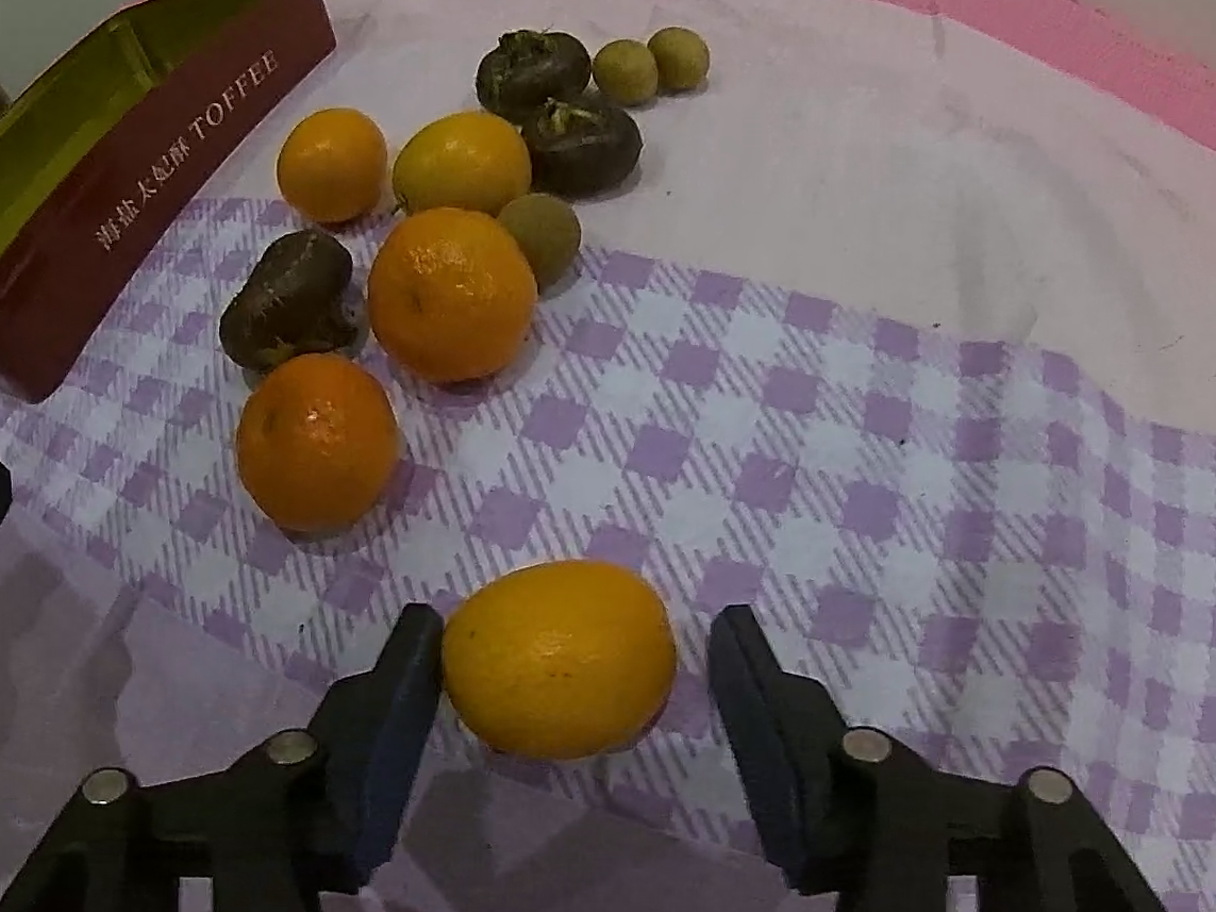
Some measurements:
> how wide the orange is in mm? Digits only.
40
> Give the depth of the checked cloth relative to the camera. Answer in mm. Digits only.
141
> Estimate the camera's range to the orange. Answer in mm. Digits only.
98
